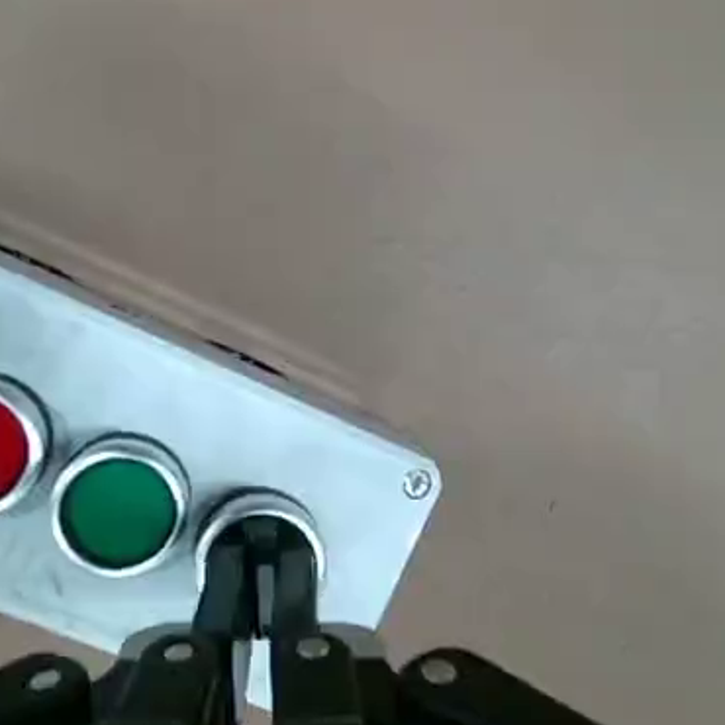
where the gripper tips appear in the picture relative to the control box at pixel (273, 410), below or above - below
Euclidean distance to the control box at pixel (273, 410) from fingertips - 4 centimetres
